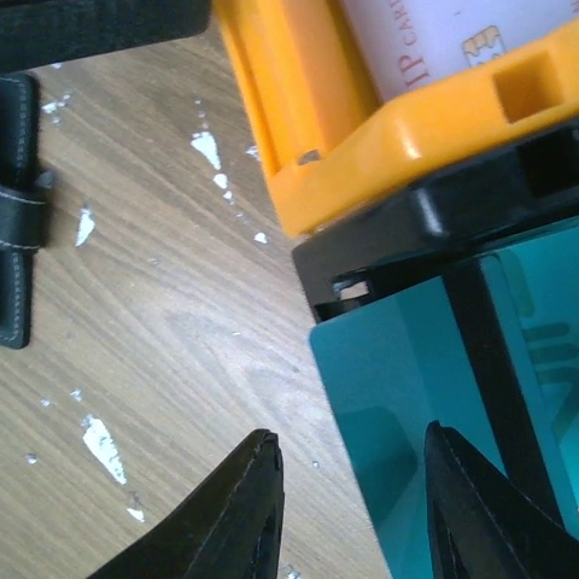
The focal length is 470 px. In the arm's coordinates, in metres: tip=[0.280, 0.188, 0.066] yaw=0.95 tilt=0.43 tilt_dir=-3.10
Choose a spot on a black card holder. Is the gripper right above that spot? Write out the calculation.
Black card holder: at (10, 205)
Going straight down, the gripper lands at: (402, 375)
Gap right in the picture ≈ -0.134 m
Gap up in the picture ≈ 0.055 m
Picture right, in the arm's axes = (cos(yaw), sin(yaw)) = (cos(0.95), sin(0.95)) = (0.582, 0.813)
Picture up, in the arm's axes = (-sin(yaw), cos(yaw)) = (-0.813, 0.582)
Move = gap right × picture right + gap up × picture up = -0.134 × (0.582, 0.813) + 0.055 × (-0.813, 0.582) = (-0.123, -0.077) m
Target = tip + move = (0.280, 0.188) + (-0.123, -0.077) = (0.157, 0.111) m
Length of the move = √((-0.123)² + (-0.077)²) = 0.145 m
Lined up (within 0.02 m)? 0.145 ≥ 0.02, so no
